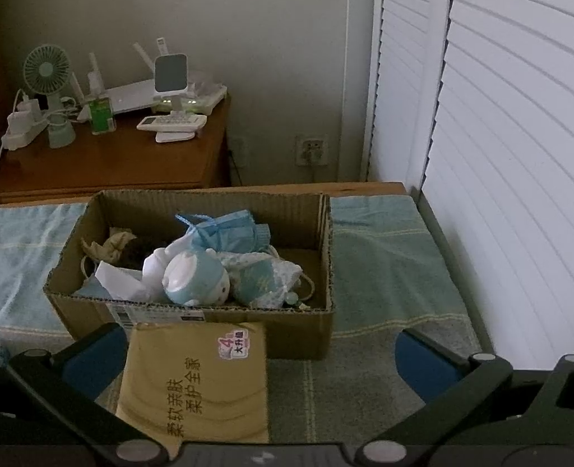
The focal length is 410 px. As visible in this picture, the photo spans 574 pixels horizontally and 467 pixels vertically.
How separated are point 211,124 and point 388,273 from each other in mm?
542

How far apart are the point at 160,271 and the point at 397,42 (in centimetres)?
61.5

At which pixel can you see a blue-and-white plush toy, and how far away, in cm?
[193,278], 28.3 cm

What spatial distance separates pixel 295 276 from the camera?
0.996ft

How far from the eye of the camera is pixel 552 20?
0.217m

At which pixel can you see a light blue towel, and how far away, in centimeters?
[14,264], 40.4 centimeters

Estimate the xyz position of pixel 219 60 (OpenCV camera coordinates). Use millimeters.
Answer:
(-154, -402, 907)

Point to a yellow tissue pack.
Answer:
[193, 387]

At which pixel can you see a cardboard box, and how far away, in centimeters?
(81, 297), 28.4 centimeters

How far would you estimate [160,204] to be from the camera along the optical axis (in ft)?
1.273

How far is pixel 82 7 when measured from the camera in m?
0.787

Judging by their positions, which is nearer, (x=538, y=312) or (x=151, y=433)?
(x=151, y=433)

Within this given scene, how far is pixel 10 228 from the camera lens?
1.490 feet

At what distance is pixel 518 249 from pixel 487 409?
0.888 ft

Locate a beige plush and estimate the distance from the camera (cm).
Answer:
(112, 247), 37.7 cm

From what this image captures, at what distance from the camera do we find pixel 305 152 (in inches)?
41.96

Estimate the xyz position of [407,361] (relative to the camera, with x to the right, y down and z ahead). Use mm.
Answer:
(39, 41, 127)

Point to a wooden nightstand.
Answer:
(120, 163)

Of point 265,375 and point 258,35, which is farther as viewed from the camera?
point 258,35

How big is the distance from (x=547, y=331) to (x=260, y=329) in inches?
8.13

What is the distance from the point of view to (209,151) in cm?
71.7

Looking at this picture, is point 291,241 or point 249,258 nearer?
point 249,258

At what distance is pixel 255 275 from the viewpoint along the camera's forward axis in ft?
1.021
